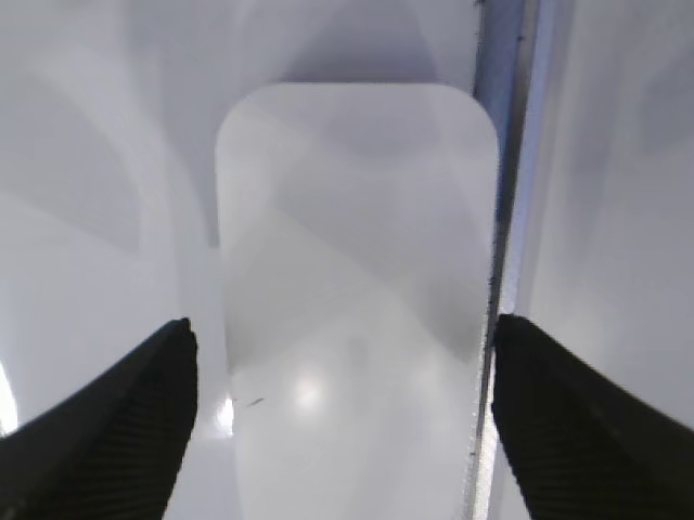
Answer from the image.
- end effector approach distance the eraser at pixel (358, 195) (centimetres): 0.7
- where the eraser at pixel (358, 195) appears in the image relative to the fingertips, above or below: above
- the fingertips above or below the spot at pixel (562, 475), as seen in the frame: above
